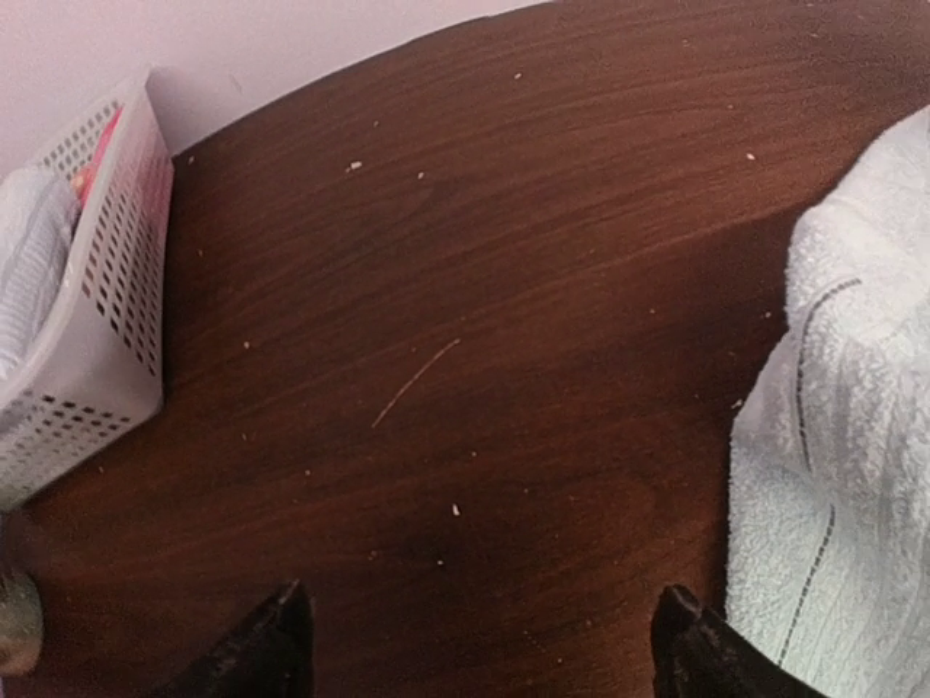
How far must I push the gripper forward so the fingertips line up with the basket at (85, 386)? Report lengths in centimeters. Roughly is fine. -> 9 cm
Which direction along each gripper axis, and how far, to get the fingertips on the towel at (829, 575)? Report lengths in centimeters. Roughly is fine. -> right by 13 cm, down by 4 cm, forward by 3 cm
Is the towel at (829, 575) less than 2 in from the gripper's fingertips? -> nope
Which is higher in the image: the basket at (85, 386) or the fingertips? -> the basket at (85, 386)
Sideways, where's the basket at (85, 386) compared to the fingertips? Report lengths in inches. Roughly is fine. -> left by 7 in
